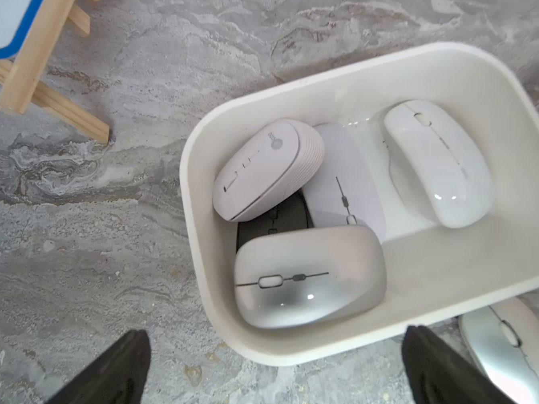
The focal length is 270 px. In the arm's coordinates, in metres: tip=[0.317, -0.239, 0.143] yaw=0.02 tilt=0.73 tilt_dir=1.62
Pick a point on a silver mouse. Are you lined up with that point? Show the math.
Silver mouse: pixel (311, 274)
Spot straight below the gripper: (280, 305)
Gap right in the image ≈ 0.019 m
Gap up in the image ≈ 0.017 m
Image right, in the arm's axes = (cos(yaw), sin(yaw)) = (cos(0.02), sin(0.02)) = (1.000, 0.020)
Image up, in the arm's axes = (-sin(yaw), cos(yaw)) = (-0.020, 1.000)
Move = gap right · image right + gap up · image up = 0.019 · (1.000, 0.020) + 0.017 · (-0.020, 1.000) = (0.019, 0.017) m
Goal = tip + move = (0.317, -0.239) + (0.019, 0.017) = (0.336, -0.222) m
Distance to move = √(0.019² + 0.017²) = 0.025 m
Lined up (within 0.02 m)? 0.025 ≥ 0.02, so no
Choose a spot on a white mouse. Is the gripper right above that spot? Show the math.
White mouse: pixel (279, 159)
Spot straight below the gripper: (280, 305)
Gap right in the image ≈ 0.000 m
Gap up in the image ≈ 0.089 m
Image right, in the arm's axes = (cos(yaw), sin(yaw)) = (cos(0.02), sin(0.02)) = (1.000, 0.020)
Image up, in the arm's axes = (-sin(yaw), cos(yaw)) = (-0.020, 1.000)
Move = gap right · image right + gap up · image up = 0.000 · (1.000, 0.020) + 0.089 · (-0.020, 1.000) = (-0.002, 0.089) m
Goal = tip + move = (0.317, -0.239) + (-0.002, 0.089) = (0.315, -0.150) m
Distance to move = √((-0.002)² + 0.089²) = 0.089 m
Lined up (within 0.02 m)? 0.089 ≥ 0.02, so no
